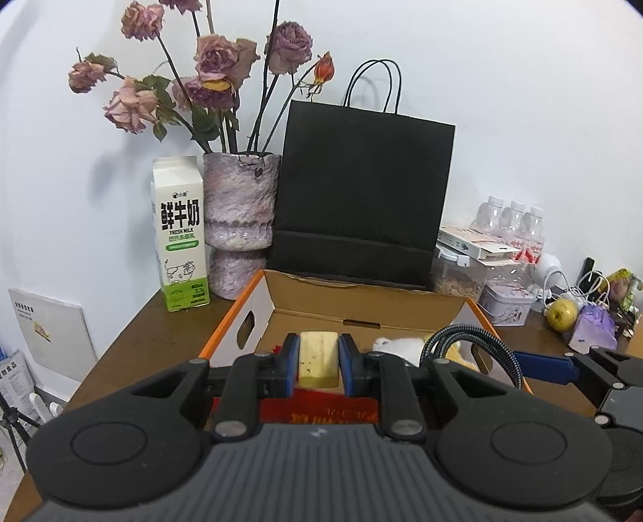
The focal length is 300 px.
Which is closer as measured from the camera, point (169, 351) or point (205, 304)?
point (169, 351)

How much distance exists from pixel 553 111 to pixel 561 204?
223 mm

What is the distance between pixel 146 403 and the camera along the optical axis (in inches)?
2.39

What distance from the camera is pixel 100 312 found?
2.073 ft

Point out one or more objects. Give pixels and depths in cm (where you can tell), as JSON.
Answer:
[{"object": "black paper bag", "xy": [361, 201], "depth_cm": 43.5}, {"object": "red cardboard box", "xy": [363, 298], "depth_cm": 44.5}, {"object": "milk carton", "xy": [181, 241], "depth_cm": 40.1}, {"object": "green apple", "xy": [563, 315], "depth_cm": 44.7}, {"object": "pale yellow block", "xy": [317, 359], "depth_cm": 12.9}, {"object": "cable", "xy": [493, 345]}]

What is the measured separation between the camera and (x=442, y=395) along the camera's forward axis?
3.05 inches

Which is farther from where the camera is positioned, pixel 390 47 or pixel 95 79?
pixel 390 47

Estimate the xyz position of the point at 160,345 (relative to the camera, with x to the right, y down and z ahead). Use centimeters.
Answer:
(-21.3, 10.5, 35.3)

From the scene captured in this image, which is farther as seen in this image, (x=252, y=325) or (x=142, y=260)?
(x=142, y=260)

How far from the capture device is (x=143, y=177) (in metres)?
0.514

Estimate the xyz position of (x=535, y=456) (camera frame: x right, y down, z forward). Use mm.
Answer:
(44, 39, 40)

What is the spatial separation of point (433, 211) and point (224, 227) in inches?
12.36

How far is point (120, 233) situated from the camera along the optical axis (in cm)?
55.5

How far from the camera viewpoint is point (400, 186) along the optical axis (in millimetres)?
421

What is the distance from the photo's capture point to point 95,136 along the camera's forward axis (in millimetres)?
471

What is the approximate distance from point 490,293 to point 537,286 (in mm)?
189

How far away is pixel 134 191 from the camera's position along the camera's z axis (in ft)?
1.718

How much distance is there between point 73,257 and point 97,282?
0.323 ft
